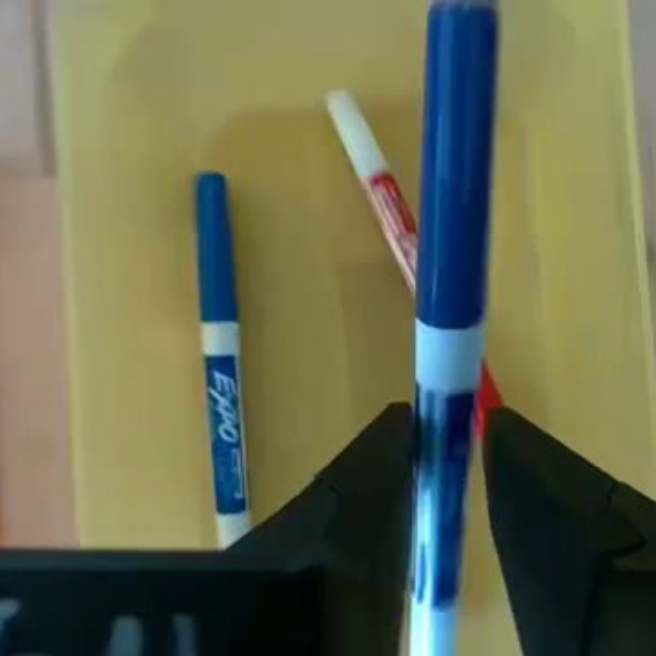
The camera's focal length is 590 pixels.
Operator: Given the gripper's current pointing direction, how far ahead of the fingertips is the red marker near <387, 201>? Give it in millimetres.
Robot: approximately 87 mm
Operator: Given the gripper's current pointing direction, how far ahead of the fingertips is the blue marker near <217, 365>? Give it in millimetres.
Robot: approximately 67 mm
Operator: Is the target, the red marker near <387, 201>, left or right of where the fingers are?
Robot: left
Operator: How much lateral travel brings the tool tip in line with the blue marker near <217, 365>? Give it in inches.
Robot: 2.6 in to the left
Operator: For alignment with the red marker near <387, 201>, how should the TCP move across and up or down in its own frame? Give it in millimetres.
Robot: 16 mm to the left, 32 mm up
